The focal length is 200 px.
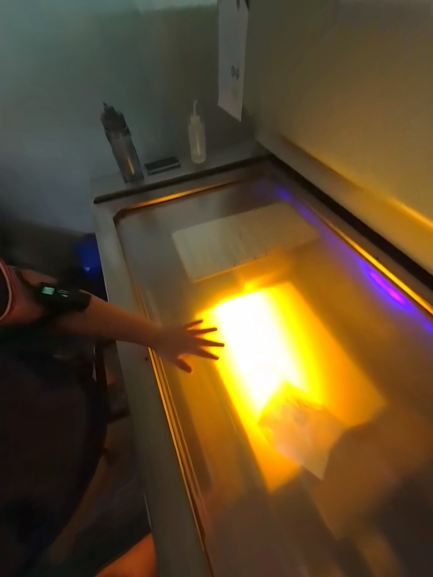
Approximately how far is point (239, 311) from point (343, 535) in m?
0.647

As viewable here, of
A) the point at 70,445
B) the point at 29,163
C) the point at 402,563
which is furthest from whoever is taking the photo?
the point at 29,163

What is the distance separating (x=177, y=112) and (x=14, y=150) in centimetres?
74.5

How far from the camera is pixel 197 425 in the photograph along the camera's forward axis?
0.627 meters

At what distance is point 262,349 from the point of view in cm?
72.6

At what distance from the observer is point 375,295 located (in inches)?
26.15

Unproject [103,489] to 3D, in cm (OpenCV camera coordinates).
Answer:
(-28.4, 50.3, 51.0)

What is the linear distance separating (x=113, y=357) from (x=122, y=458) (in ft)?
0.899

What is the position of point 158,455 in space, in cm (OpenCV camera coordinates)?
(-16.5, 47.6, 57.8)

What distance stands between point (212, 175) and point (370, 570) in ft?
4.383

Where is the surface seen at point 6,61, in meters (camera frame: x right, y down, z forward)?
(-0.585, -0.633, 0.567)

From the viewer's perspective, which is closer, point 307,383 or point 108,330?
point 108,330

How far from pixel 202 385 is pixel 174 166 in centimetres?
90.9

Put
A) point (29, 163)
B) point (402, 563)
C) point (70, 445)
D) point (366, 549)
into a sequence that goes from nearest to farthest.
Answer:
point (70, 445)
point (402, 563)
point (366, 549)
point (29, 163)

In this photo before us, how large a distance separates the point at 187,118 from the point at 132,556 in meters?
1.411

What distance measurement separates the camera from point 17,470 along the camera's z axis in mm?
301

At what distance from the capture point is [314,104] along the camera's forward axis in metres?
0.600

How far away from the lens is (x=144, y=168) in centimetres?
89.7

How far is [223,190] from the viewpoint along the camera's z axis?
2.973ft

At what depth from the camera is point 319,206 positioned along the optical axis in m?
0.882

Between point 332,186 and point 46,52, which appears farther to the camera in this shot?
point 332,186

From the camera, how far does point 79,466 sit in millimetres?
330

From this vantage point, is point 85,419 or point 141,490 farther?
point 141,490
